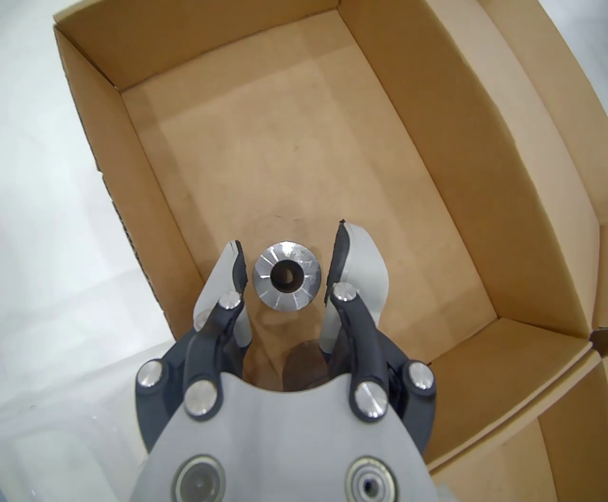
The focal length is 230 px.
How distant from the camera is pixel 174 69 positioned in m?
0.18

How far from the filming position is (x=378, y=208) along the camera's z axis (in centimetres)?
17.9

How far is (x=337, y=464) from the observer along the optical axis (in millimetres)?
46

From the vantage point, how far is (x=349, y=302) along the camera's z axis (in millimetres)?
86

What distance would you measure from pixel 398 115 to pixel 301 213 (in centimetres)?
11.7

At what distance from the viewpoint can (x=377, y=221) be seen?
178mm

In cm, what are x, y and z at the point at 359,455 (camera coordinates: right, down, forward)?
(1.5, 4.7, 4.7)

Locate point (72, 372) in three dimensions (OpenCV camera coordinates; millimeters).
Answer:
(-169, 102, 163)

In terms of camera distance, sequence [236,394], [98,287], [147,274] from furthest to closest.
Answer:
[98,287] > [147,274] > [236,394]

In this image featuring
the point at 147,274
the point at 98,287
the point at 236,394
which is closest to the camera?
the point at 236,394

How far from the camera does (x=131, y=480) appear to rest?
15.9 cm

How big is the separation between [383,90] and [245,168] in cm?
13.5

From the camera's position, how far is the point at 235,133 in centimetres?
17.8

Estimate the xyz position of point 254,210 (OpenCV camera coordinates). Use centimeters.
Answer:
(-3.1, -2.3, 17.4)

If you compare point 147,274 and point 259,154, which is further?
point 259,154

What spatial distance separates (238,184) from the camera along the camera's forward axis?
0.17 metres

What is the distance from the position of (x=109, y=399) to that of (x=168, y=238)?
13.6 centimetres

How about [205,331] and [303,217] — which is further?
[303,217]

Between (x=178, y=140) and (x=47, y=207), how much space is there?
0.12 metres

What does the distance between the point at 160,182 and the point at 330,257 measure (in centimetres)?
14.1

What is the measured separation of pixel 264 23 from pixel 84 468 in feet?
1.27

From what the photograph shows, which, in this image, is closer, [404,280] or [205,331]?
[205,331]

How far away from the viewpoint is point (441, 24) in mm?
125
